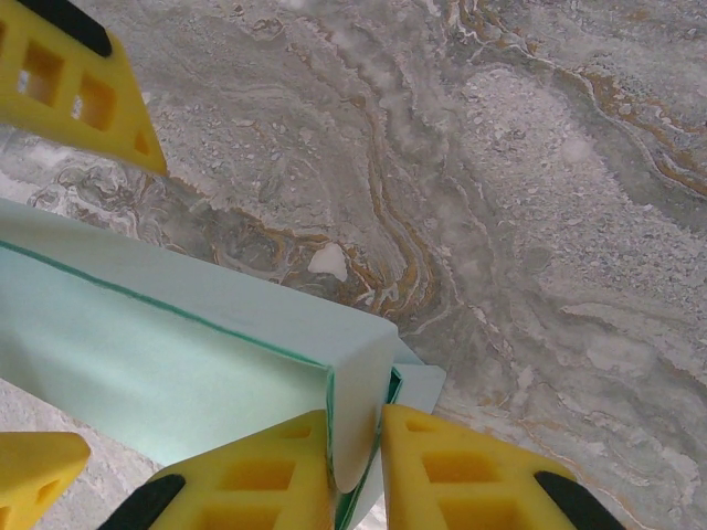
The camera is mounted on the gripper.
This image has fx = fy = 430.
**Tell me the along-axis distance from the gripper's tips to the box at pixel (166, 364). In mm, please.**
Still 18 millimetres.

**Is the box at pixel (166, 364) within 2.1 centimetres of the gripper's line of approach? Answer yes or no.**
no

